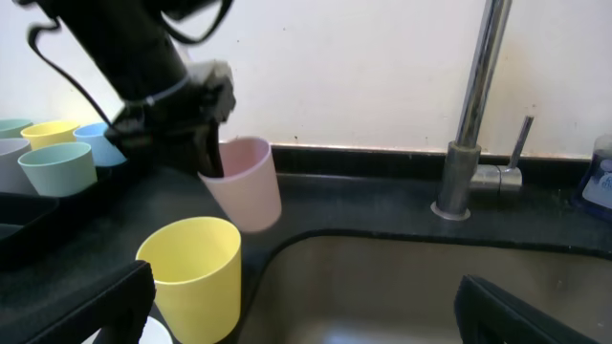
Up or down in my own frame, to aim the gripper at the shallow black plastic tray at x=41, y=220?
down
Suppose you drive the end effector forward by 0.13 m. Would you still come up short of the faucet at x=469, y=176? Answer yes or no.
yes
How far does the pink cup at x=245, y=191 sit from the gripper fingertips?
~0.201 m
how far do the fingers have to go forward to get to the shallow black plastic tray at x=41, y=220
~0.203 m
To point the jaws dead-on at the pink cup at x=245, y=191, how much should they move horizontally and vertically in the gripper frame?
left 0.059 m, then down 0.078 m
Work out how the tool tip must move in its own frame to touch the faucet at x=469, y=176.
right 0.193 m, then down 0.106 m, then forward 0.261 m
